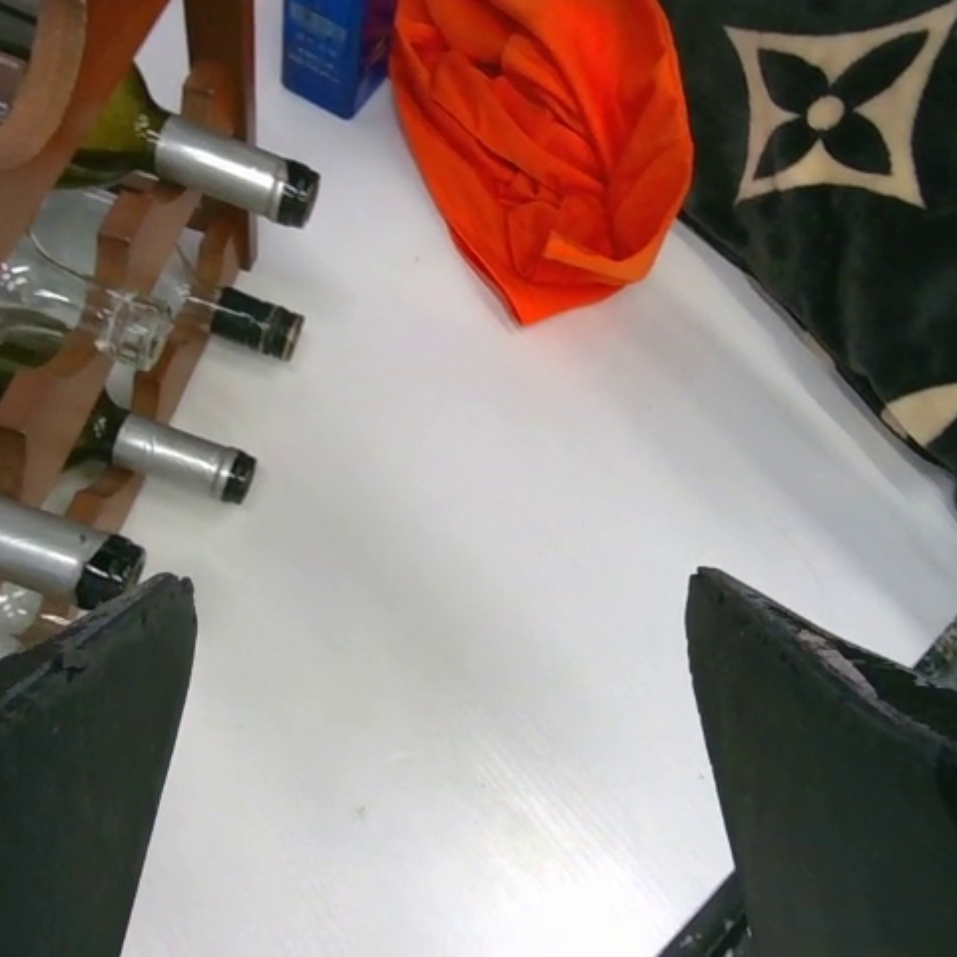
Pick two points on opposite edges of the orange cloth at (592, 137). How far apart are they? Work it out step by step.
True span ≈ 17.9 cm
Edge pixels: (422, 170), (686, 119)
Span in pixels = √((686 - 422)² + (170 - 119)²) = 269 px
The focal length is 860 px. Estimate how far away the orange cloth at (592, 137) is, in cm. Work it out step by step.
Depth = focal length × true span / span in pixels = 860 × 17.9 / 269 = 57.2 cm
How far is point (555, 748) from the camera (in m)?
0.447
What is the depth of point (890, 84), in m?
0.485
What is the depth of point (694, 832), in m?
0.442
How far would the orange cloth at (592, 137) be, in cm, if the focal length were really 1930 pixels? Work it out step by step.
Depth = focal length × true span / span in pixels = 1930 × 17.9 / 269 = 128.4 cm
